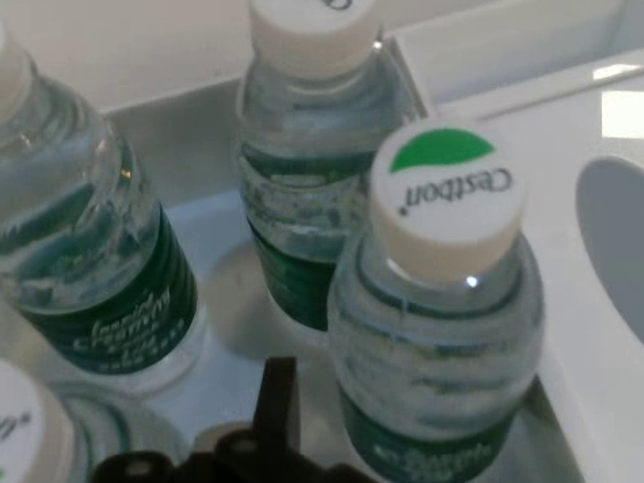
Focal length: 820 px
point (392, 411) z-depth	22.1 centimeters
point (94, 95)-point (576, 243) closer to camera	Point (576, 243)
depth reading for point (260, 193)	24.3 centimeters
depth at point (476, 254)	16.4 centimeters
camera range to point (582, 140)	30.0 centimeters
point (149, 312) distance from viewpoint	28.4 centimeters
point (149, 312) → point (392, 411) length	10.3 centimeters
